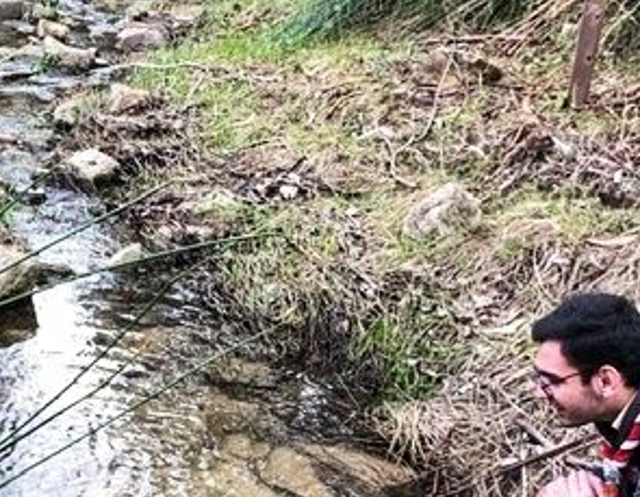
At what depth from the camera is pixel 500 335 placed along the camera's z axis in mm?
3991

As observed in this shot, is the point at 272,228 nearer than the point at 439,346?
No

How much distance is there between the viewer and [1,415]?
366 cm

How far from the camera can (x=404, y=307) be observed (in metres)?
4.22

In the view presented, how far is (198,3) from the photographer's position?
33.3 feet

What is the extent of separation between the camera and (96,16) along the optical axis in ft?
33.1

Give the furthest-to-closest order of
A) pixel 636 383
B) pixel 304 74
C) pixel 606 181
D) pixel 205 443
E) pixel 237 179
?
pixel 304 74 → pixel 237 179 → pixel 606 181 → pixel 205 443 → pixel 636 383

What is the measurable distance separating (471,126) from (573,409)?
289 centimetres

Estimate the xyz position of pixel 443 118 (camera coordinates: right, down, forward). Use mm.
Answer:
(590, -631, 5597)

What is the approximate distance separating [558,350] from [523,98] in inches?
124

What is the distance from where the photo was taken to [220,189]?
543 centimetres

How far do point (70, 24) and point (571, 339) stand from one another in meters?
7.65

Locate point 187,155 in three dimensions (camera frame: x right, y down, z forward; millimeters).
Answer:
(-701, -495, 5953)

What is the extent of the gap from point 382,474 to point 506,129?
213 centimetres

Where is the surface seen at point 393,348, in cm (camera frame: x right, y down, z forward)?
(26, 36, 412)

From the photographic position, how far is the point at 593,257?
4.14 m

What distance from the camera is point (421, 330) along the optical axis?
13.5ft

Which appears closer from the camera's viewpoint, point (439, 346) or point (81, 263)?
point (439, 346)

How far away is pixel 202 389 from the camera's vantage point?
13.4ft

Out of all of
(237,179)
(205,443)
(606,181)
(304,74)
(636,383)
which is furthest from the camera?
(304,74)

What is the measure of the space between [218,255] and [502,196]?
1.23 meters

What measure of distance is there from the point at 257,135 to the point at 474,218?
1749mm

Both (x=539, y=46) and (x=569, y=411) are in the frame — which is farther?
(x=539, y=46)
